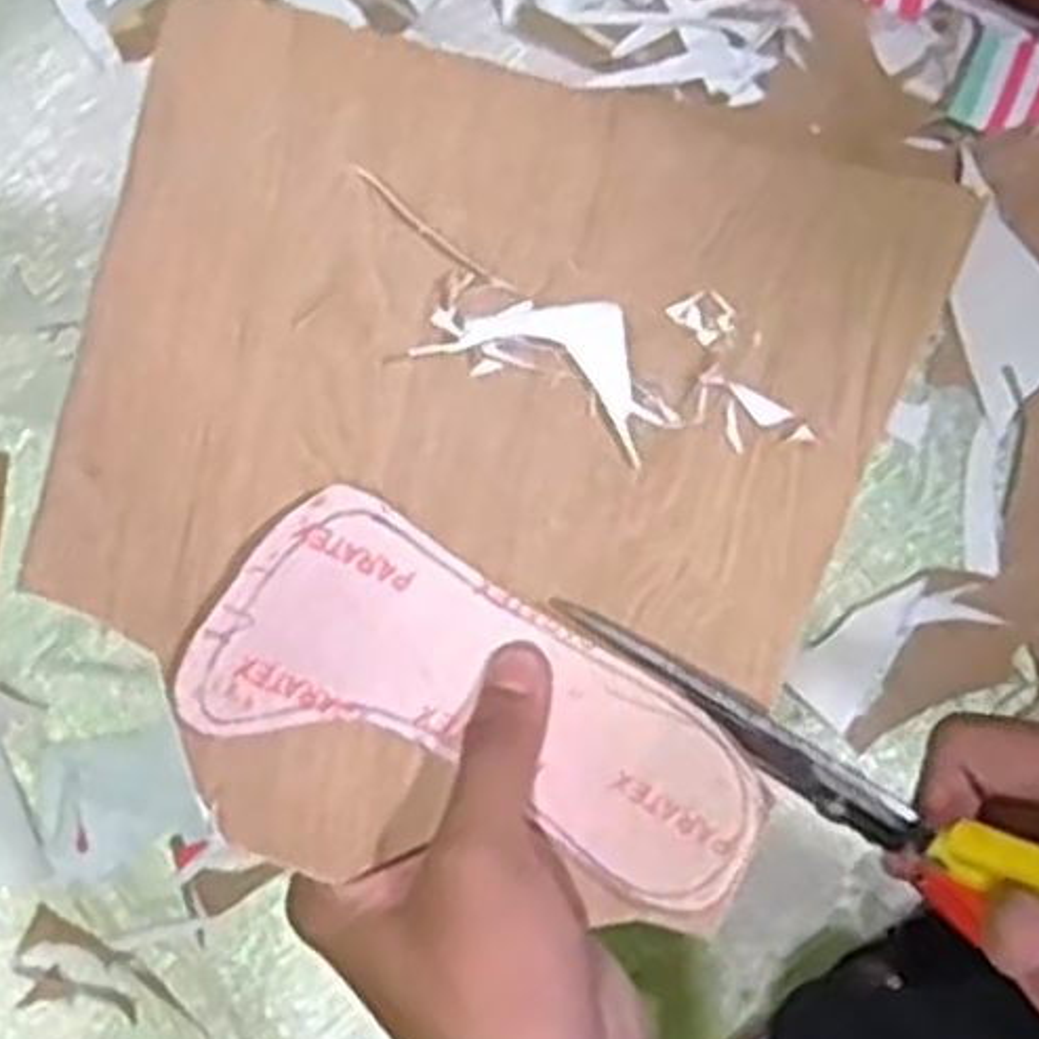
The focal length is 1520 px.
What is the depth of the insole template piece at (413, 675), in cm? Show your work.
Edges: (222, 591), (763, 825)
Real span ≈ 15.4 cm
Apparent span = sqrt((763 - 222)^2 + (825 - 591)^2) = 589 px
Distance = focal length * real span / apparent span = 1520 * 15.4 / 589 = 39.7 cm
